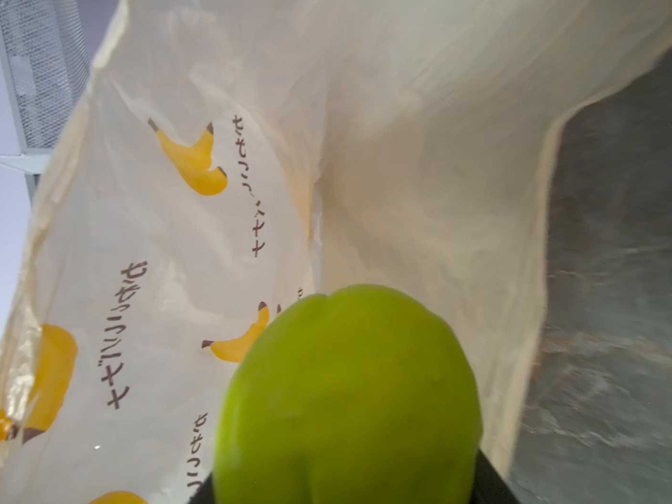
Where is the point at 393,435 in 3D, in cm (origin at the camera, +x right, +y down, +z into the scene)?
(1.1, 3.2, 6.0)

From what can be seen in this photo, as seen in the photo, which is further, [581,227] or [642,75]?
[581,227]

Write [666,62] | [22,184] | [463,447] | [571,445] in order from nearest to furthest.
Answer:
[463,447] < [666,62] < [571,445] < [22,184]

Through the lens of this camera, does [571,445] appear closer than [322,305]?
No

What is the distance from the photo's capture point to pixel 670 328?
0.11 metres

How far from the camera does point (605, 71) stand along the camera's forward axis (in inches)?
4.55

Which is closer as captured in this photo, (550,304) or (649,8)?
(649,8)

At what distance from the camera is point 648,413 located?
117 millimetres

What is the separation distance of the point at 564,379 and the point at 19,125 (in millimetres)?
592

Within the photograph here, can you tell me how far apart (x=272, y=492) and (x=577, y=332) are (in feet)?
0.47

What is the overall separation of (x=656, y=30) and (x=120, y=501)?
28.9 cm

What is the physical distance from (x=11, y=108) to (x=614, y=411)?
62.1 centimetres

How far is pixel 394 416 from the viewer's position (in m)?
0.06

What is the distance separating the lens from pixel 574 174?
131 mm

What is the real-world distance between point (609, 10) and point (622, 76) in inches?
0.93

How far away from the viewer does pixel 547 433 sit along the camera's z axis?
0.523ft

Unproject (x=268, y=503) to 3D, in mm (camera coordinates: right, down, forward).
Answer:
(-12, 45, 61)

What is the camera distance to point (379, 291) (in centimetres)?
7.6

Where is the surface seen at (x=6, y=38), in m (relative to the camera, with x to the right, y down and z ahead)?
(-0.395, -0.241, 0.408)

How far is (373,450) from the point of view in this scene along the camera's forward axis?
5.9 centimetres

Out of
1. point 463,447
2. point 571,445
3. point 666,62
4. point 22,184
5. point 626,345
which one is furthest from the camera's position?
point 22,184

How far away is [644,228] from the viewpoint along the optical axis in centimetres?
11.1

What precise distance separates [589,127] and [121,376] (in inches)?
8.78
